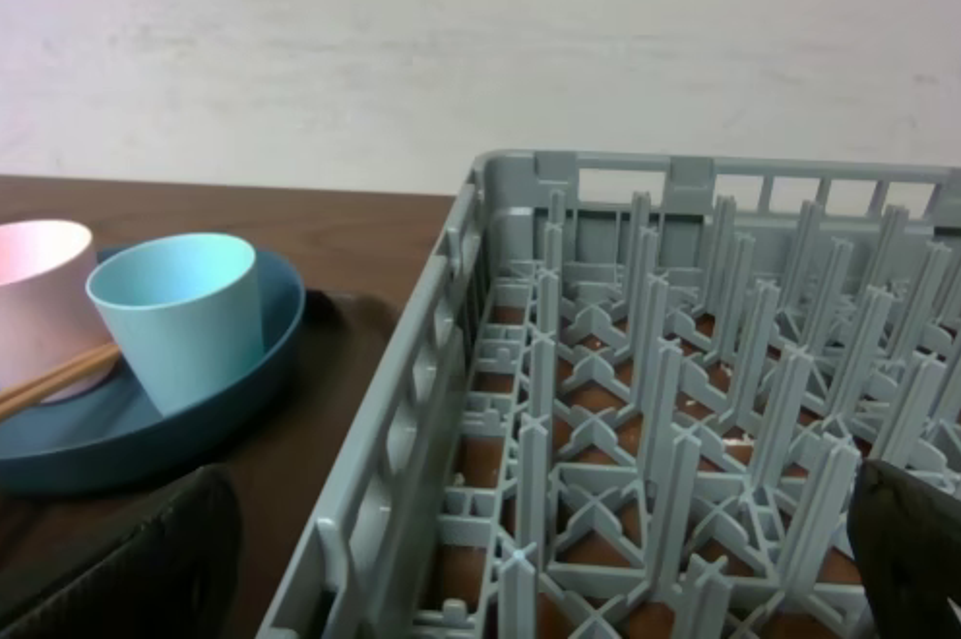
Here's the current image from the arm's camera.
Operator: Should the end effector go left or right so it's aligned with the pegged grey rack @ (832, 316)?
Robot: Right
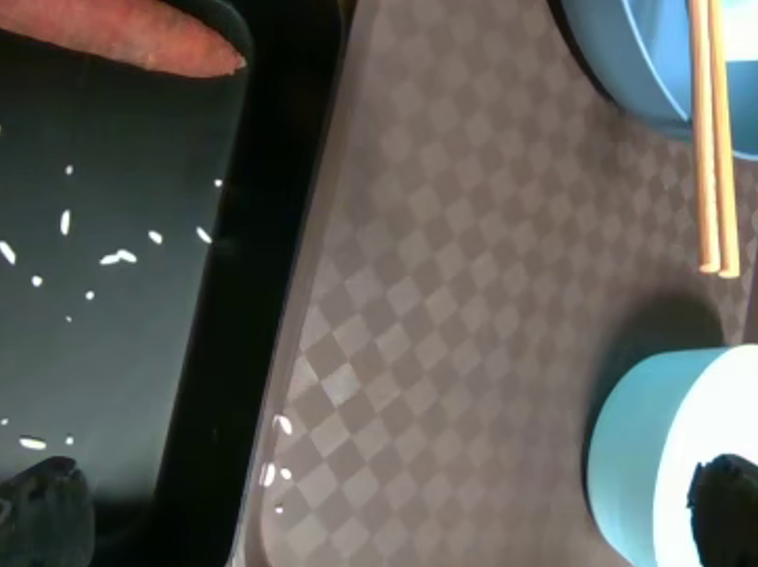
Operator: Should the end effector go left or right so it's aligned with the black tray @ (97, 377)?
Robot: Left
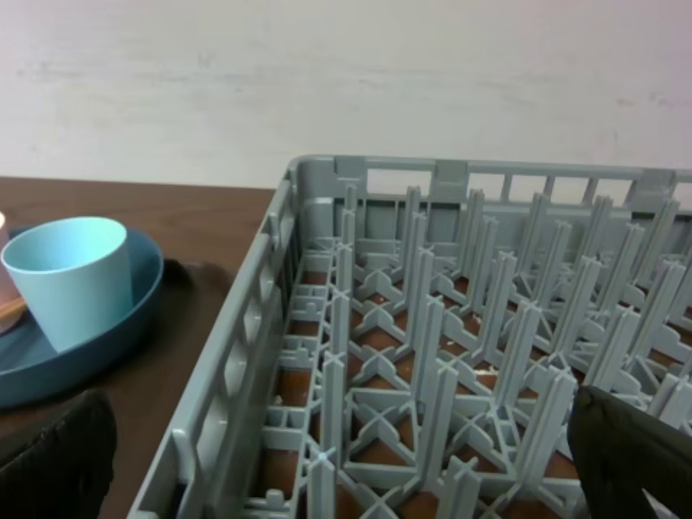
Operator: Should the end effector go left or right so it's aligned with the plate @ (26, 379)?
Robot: Left
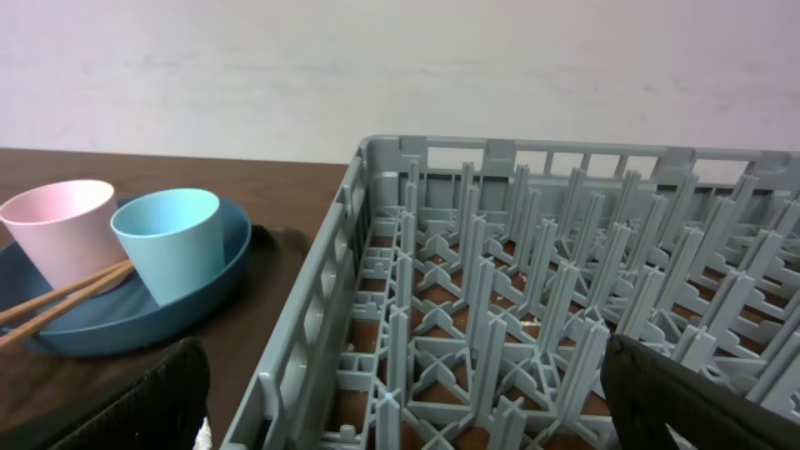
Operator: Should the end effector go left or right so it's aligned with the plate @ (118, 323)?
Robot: Left
